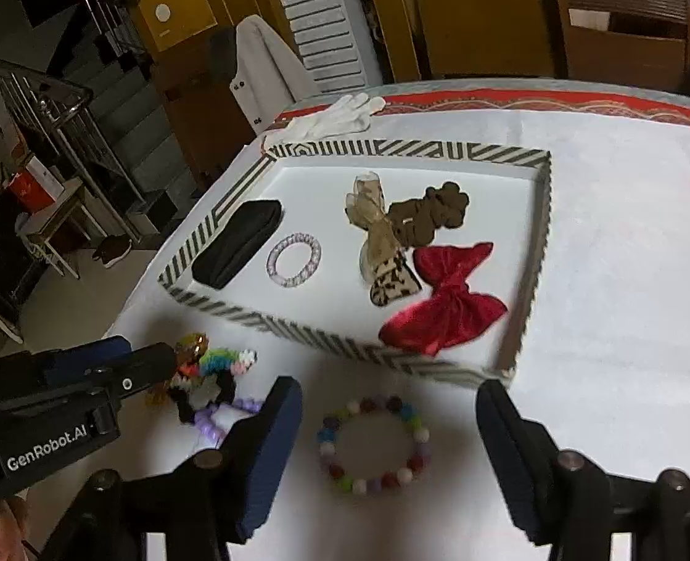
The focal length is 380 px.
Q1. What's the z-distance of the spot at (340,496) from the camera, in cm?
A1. 20.4 centimeters

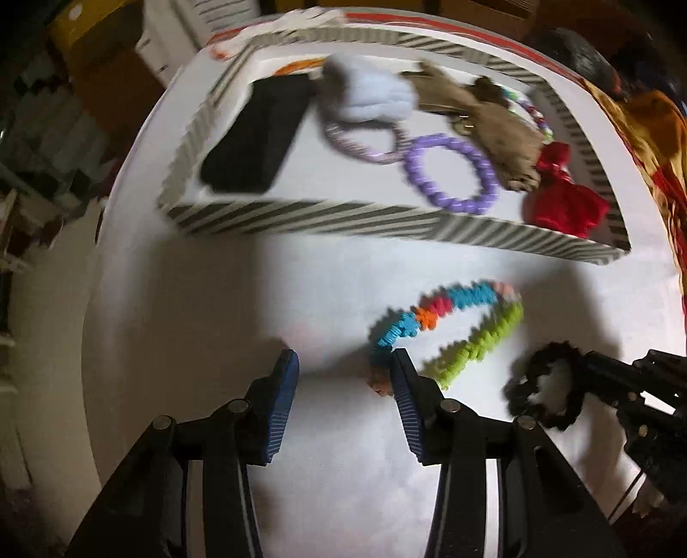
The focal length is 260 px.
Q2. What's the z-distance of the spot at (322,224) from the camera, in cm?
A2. 13.2 centimeters

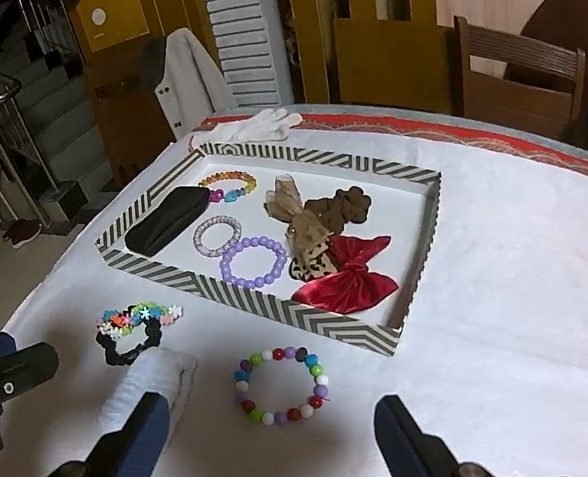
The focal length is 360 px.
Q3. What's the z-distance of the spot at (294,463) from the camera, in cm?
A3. 20.4 centimeters

